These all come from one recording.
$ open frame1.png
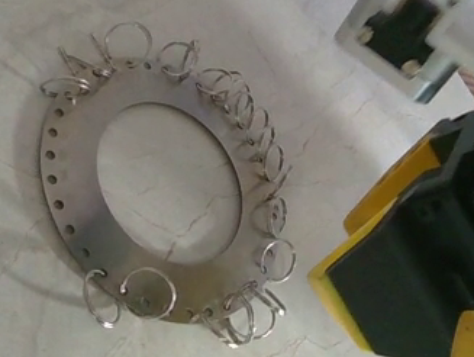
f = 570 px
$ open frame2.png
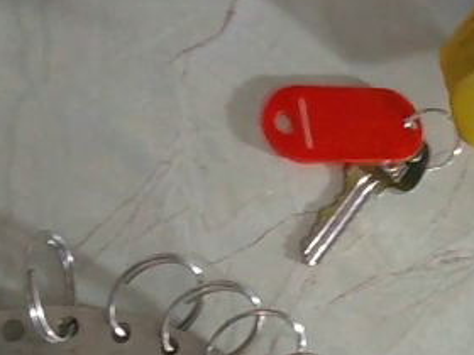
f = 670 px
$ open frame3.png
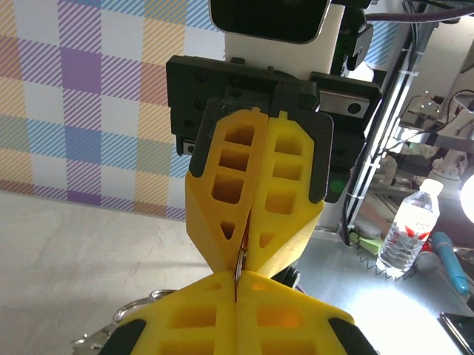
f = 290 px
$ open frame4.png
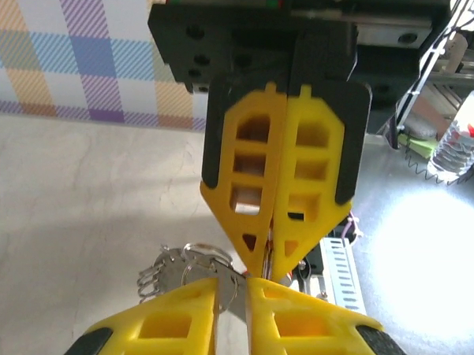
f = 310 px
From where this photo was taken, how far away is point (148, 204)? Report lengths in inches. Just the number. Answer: 20.9
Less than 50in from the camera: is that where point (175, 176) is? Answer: yep
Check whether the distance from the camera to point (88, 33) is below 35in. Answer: yep
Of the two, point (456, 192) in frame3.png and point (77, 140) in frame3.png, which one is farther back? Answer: point (456, 192) in frame3.png
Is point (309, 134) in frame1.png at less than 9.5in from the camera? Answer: nope
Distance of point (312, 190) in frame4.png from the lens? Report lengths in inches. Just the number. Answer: 4.0
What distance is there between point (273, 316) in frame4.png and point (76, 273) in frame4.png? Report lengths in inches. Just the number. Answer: 17.4
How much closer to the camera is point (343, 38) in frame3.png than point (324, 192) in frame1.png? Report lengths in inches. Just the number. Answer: 5.7
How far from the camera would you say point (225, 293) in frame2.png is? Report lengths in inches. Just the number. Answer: 6.3
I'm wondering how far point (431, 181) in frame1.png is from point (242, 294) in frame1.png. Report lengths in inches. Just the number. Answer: 5.0
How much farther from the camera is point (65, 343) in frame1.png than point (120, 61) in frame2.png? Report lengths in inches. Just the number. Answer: 2.2
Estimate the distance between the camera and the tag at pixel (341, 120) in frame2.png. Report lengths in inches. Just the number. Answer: 7.2
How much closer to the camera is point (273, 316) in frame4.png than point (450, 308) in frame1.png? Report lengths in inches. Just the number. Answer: 4.8
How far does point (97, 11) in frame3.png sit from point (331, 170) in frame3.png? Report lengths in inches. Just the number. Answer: 25.5
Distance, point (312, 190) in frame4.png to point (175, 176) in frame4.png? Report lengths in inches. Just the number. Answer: 20.0
